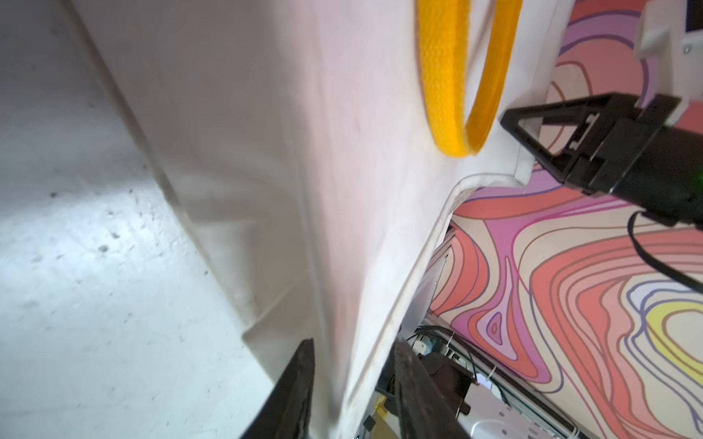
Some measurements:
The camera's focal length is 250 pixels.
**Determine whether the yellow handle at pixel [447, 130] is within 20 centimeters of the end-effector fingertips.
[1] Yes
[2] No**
[1]

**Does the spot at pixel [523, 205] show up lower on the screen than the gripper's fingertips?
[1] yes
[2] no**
[2]

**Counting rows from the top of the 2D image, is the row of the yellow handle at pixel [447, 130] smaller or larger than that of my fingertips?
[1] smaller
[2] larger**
[1]

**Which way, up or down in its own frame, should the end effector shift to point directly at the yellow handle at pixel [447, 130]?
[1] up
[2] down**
[1]

